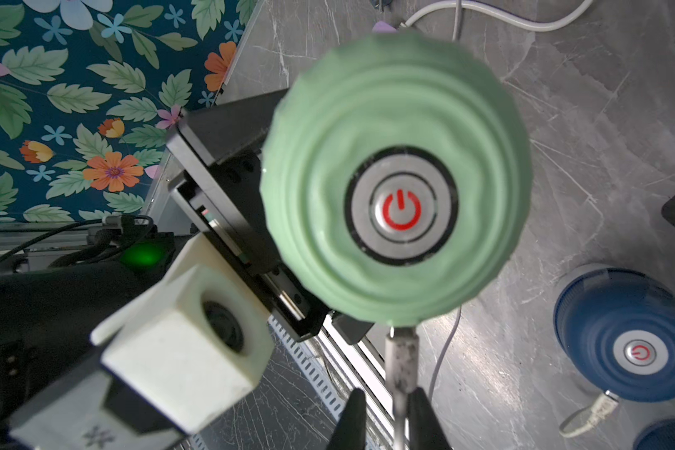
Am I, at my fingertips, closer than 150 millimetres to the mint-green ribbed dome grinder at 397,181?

Yes.

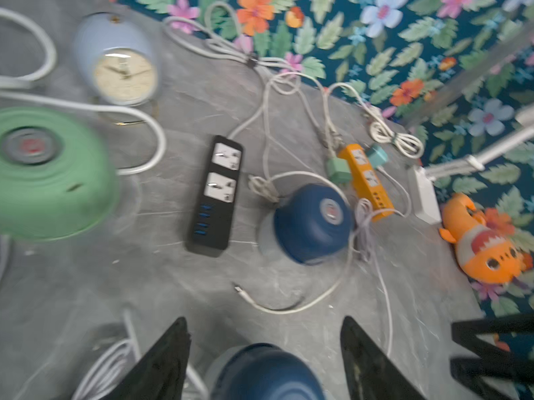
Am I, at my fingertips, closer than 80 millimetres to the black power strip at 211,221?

No.

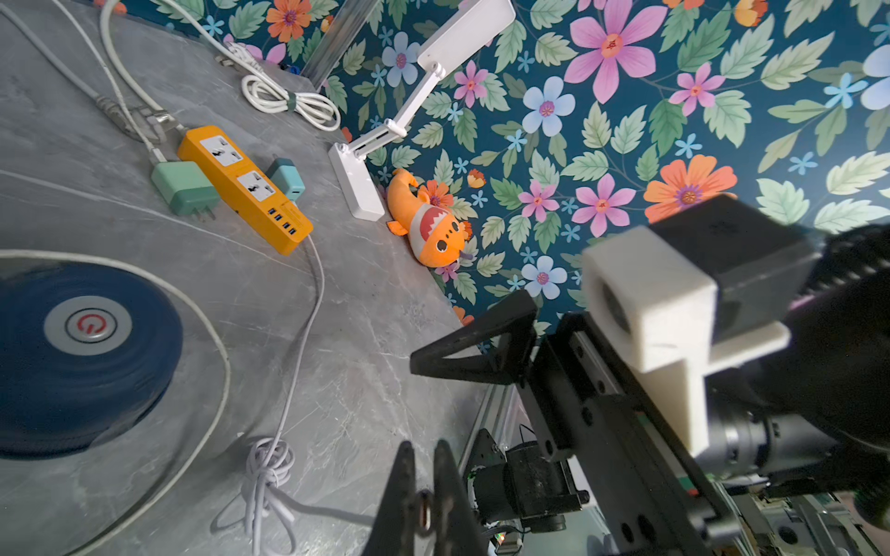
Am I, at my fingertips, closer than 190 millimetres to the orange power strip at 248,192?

No.

